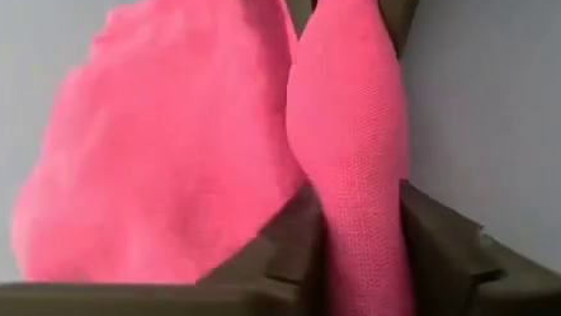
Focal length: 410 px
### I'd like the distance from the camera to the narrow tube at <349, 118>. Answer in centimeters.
Approx. 9.0 cm

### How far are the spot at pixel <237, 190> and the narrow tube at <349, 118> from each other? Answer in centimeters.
Approx. 4.5 cm

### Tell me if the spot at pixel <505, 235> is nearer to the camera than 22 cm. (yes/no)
Yes

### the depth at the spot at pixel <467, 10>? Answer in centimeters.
Approx. 12.1 cm

